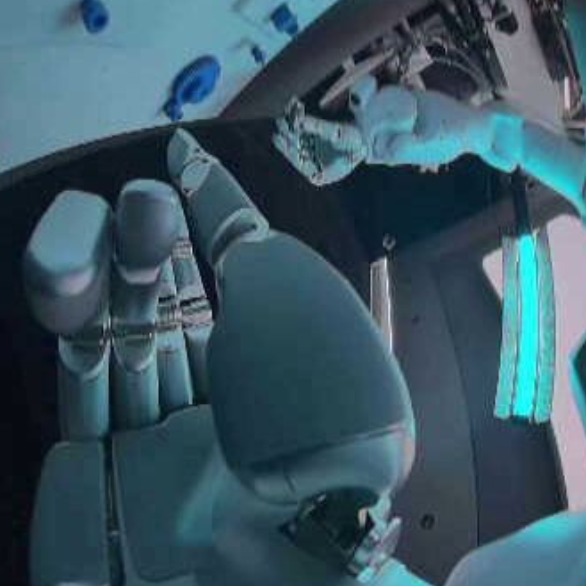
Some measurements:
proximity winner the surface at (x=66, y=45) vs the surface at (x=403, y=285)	the surface at (x=66, y=45)
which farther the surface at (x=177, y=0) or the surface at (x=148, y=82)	the surface at (x=148, y=82)
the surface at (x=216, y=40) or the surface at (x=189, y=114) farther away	the surface at (x=189, y=114)
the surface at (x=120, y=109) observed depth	15.6 cm
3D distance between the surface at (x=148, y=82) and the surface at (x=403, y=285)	292.1 cm
